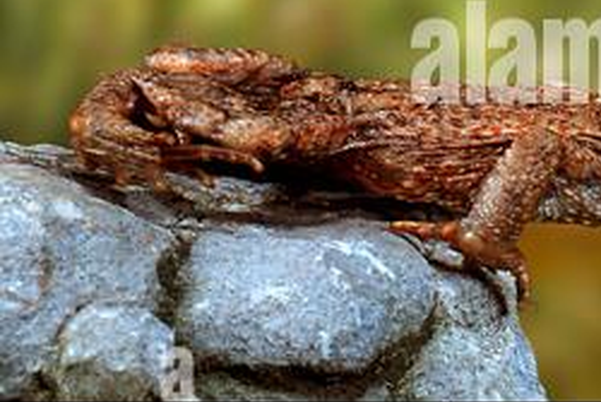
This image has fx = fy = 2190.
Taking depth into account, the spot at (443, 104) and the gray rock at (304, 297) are 5.3 cm apart.
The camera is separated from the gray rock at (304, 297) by 28.3 cm.
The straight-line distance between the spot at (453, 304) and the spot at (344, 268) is 2.1 cm.
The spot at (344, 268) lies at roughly 29.0 cm from the camera.
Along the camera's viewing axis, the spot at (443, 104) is 32.8 cm out.
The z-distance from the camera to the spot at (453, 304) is 30.4 cm.
